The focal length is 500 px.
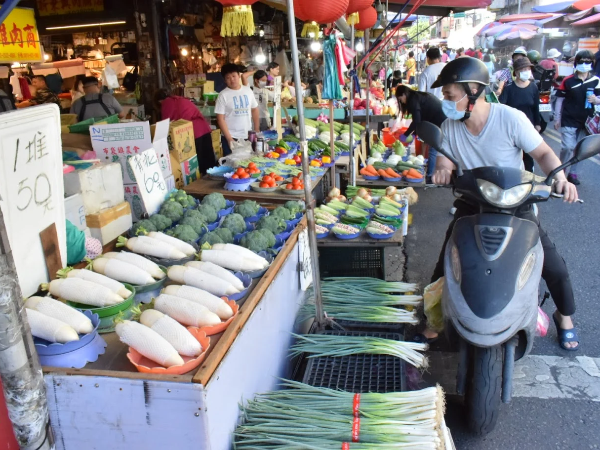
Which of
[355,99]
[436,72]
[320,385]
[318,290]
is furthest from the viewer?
[355,99]

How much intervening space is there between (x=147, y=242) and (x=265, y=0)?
14.6 feet

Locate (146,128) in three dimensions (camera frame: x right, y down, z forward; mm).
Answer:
(-1097, -693, 3542)

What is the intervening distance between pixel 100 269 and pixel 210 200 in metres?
1.22

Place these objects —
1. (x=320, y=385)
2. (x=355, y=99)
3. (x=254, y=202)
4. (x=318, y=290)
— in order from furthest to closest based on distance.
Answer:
1. (x=355, y=99)
2. (x=254, y=202)
3. (x=318, y=290)
4. (x=320, y=385)

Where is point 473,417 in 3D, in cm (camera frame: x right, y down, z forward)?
(93, 103, 268)

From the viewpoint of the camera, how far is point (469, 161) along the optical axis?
3.32 m

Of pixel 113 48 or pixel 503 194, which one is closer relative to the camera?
pixel 503 194

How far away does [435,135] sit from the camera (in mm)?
2736

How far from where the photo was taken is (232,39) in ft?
41.9

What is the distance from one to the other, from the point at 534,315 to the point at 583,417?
2.72 feet

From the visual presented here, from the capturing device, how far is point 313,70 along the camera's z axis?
16713mm

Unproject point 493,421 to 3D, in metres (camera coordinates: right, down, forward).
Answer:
(1.03, 1.05, 2.67)

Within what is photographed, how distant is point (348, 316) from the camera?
3.23m

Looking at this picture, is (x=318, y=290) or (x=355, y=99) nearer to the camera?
(x=318, y=290)

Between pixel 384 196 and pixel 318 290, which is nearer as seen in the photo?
pixel 318 290

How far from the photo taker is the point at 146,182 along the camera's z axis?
3.33 m

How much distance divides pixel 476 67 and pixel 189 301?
2.13m

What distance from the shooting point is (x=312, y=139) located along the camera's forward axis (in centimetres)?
693

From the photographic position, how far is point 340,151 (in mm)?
6514

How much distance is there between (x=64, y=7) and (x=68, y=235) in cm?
873

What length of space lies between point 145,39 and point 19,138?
8625mm

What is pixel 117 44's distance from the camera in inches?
439
